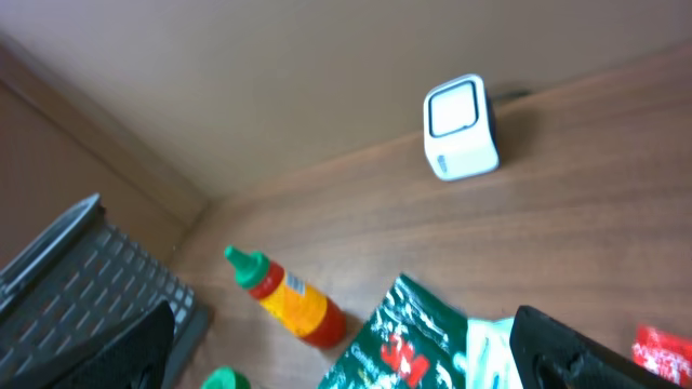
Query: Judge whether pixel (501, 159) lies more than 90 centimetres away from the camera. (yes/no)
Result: no
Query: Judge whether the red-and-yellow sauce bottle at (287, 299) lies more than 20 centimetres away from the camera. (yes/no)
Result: yes
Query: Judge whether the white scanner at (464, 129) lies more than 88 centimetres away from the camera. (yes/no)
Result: no
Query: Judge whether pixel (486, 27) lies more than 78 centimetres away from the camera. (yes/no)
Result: no
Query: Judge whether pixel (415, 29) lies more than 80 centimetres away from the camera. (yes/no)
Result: no
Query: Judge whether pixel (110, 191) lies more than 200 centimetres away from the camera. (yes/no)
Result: no
